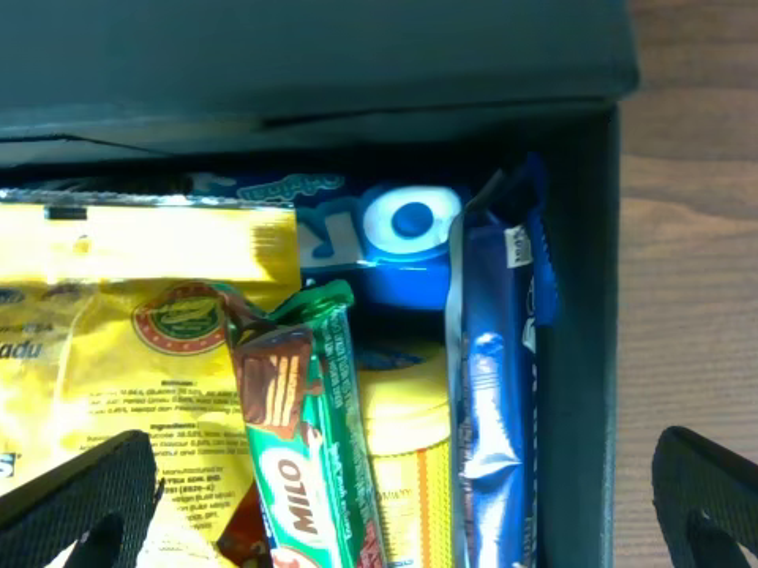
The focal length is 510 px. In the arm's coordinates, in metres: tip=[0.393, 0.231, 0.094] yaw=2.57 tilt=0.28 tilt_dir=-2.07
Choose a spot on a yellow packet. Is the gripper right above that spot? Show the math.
Yellow packet: at (62, 336)
Going straight down, the gripper lands at: (400, 377)
Offset right in the image ≈ -0.087 m
Offset up in the image ≈ 0.014 m
Image right, in the arm's axes = (cos(yaw), sin(yaw)) = (cos(2.57), sin(2.57)) = (-0.841, 0.541)
Image up, in the arm's axes = (-sin(yaw), cos(yaw)) = (-0.541, -0.841)
Move = offset right × image right + offset up × image up = -0.087 × (-0.841, 0.541) + 0.014 × (-0.541, -0.841) = (0.066, -0.059) m
Goal = tip + move = (0.393, 0.231) + (0.066, -0.059) = (0.459, 0.172) m
Distance to move = √(0.066² + (-0.059)²) = 0.089 m
Lined up (within 0.02 m)? 0.089 ≥ 0.02, so no
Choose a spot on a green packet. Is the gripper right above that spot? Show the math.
Green packet: at (294, 365)
Going straight down, the gripper lands at: (400, 377)
Offset right in the image ≈ -0.023 m
Offset up in the image ≈ 0.012 m
Image right, in the arm's axes = (cos(yaw), sin(yaw)) = (cos(2.57), sin(2.57)) = (-0.841, 0.541)
Image up, in the arm's axes = (-sin(yaw), cos(yaw)) = (-0.541, -0.841)
Move = offset right × image right + offset up × image up = -0.023 × (-0.841, 0.541) + 0.012 × (-0.541, -0.841) = (0.013, -0.023) m
Goal = tip + move = (0.393, 0.231) + (0.013, -0.023) = (0.406, 0.208) m
Distance to move = √(0.013² + (-0.023)²) = 0.026 m
Lined up (within 0.02 m)? 0.026 ≥ 0.02, so no
